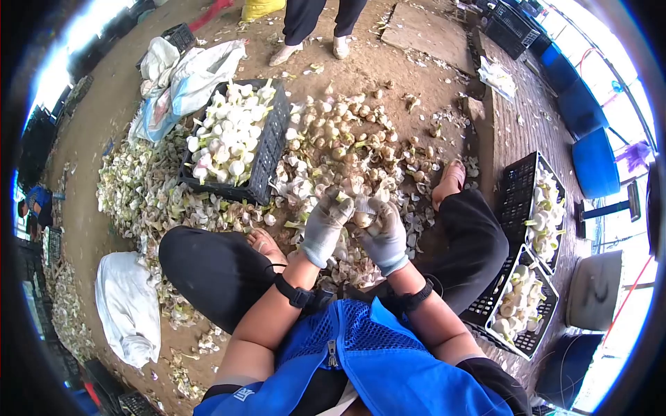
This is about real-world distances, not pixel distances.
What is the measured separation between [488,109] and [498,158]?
334mm

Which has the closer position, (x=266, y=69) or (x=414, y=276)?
(x=414, y=276)

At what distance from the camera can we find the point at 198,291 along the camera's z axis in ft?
1.002

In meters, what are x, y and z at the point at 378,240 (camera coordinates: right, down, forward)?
(0.070, 0.054, 0.370)

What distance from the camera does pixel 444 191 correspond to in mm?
728

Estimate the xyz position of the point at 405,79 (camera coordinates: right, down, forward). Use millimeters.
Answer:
(373, -729, 993)

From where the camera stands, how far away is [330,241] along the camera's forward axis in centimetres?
35.1

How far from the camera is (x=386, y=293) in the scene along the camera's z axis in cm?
40.1

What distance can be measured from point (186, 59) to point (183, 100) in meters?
0.383

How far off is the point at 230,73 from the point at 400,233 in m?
1.136

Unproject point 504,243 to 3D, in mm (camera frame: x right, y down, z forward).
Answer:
(389, 82, 385)

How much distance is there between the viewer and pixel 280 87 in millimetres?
654

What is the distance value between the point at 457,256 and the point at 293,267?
0.371 meters

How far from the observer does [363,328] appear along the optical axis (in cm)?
27.4

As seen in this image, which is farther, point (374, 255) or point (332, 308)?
point (374, 255)

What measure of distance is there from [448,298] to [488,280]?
114 millimetres

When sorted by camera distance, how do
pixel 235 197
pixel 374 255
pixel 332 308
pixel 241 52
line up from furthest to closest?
pixel 241 52, pixel 235 197, pixel 374 255, pixel 332 308

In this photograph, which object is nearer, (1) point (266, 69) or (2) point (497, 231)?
(2) point (497, 231)

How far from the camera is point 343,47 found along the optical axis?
94.4cm

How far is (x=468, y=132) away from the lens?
0.944 metres

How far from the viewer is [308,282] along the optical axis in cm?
35.0

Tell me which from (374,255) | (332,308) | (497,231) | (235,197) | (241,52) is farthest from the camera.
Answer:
(241,52)

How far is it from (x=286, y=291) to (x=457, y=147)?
38.83 inches
